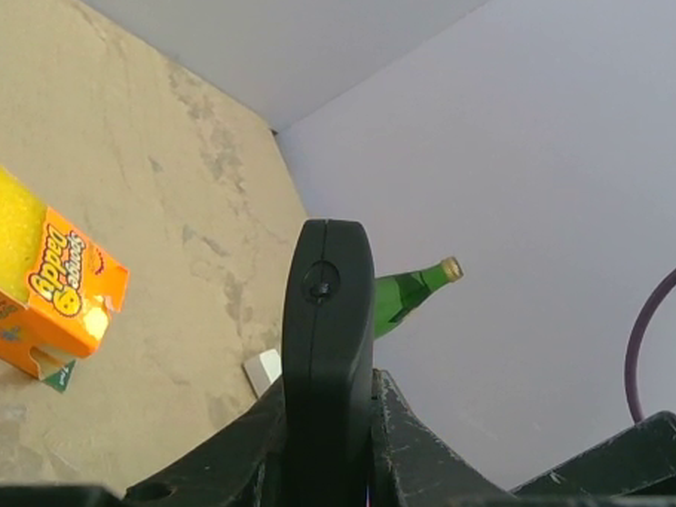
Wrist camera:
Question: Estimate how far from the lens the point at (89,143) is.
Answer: Roughly 0.48 m.

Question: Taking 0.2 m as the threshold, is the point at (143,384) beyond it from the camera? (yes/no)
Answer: Yes.

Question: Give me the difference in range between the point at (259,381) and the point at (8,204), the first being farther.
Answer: Roughly 0.20 m.

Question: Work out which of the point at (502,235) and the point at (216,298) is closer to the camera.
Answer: The point at (216,298).

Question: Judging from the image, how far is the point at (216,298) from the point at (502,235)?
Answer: Roughly 0.44 m.

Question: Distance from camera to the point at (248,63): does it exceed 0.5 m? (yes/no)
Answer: Yes.

